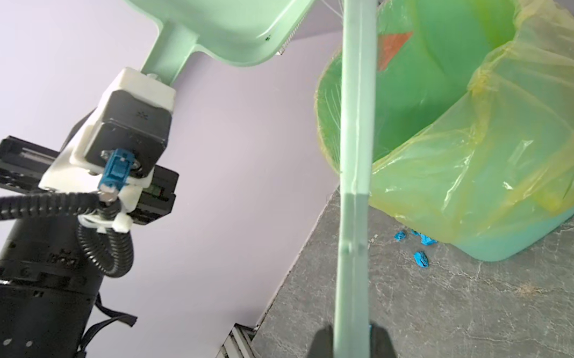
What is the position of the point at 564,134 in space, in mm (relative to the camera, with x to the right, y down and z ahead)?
(218, -32, 251)

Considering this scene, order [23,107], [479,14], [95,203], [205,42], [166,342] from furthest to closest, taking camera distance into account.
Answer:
[166,342]
[23,107]
[479,14]
[205,42]
[95,203]

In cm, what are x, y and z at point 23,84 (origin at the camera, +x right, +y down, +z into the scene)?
(-37.2, -13.2, 58.5)

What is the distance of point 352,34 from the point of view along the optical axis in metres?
0.102

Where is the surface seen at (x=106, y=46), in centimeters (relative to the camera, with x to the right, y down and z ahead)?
(-27.6, -19.7, 60.5)

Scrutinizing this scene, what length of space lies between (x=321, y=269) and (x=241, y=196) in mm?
213

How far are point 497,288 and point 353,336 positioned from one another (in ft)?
1.386

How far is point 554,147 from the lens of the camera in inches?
10.13

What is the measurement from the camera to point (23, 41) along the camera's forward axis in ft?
1.873

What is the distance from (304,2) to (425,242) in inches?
14.64

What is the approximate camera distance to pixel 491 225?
318mm

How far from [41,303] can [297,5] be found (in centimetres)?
25.9

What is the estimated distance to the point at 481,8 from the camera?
13.33 inches

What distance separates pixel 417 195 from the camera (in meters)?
0.288

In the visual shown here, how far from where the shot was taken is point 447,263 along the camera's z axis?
0.483 metres

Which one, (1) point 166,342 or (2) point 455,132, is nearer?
(2) point 455,132

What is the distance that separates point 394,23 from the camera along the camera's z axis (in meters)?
0.416

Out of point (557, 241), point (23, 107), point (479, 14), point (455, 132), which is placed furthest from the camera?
point (23, 107)

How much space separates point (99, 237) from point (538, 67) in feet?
1.028

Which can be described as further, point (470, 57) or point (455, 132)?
point (470, 57)

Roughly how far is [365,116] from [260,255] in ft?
2.400

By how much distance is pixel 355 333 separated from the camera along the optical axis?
0.084 meters

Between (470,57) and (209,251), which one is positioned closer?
(470,57)
